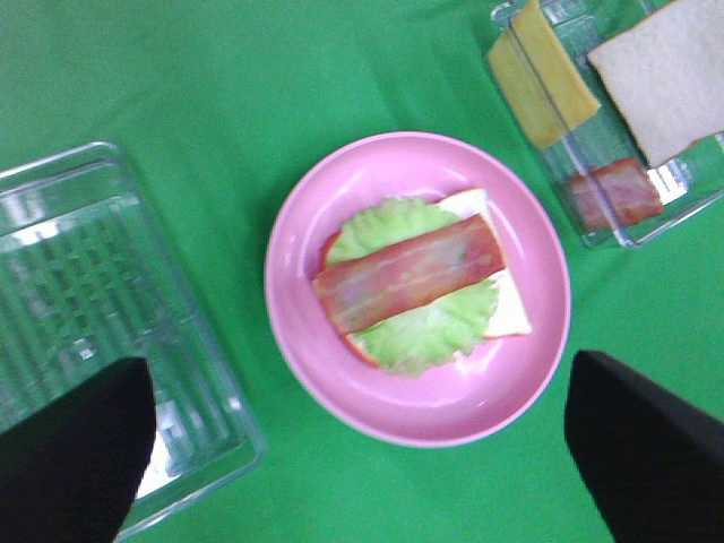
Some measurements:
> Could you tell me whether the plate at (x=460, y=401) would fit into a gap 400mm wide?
yes
